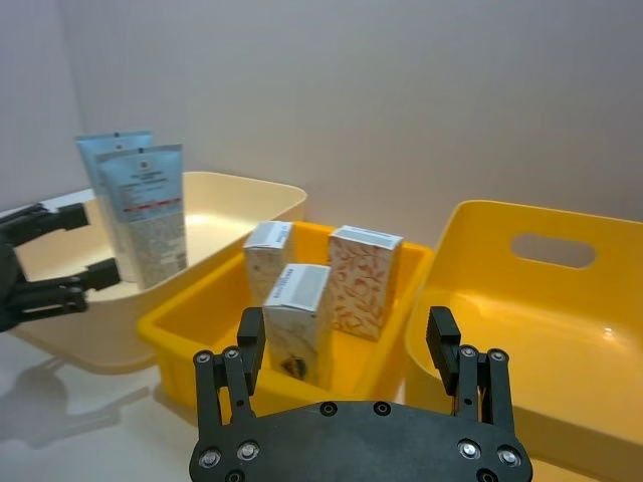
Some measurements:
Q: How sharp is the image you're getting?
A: Slightly soft and blurry
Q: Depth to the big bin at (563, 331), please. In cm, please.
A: Maybe 41.0 centimeters.
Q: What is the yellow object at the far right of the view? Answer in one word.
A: Bin
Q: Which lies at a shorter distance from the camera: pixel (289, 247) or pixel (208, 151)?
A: It looks like pixel (289, 247) is nearer.
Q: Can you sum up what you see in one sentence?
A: A black gripper faces a cream bin holding two light blue-topped tubes, a yellow bin with three patterned boxes, and an empty yellow bin, while another dark gripper is at the left.
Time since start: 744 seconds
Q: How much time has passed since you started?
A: 744 seconds
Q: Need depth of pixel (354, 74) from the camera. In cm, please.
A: It's about 48.2 centimeters away.
